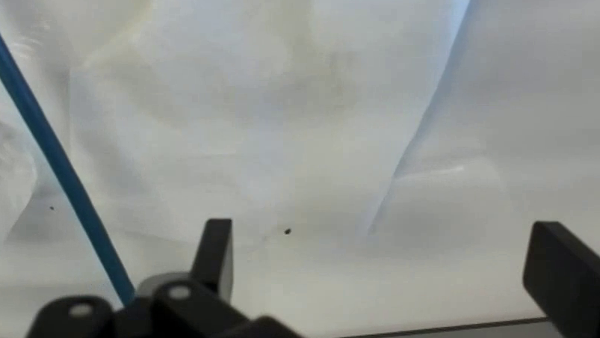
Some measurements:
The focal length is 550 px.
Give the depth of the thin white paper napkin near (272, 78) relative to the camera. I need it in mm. 245 mm.
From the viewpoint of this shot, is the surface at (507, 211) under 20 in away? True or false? True.
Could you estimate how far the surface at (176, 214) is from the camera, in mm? 297 mm.
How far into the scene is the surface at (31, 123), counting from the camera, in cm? 23.1 cm.
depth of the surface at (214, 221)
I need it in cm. 15.2 cm.
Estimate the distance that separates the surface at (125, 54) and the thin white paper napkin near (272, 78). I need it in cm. 6.6 cm.
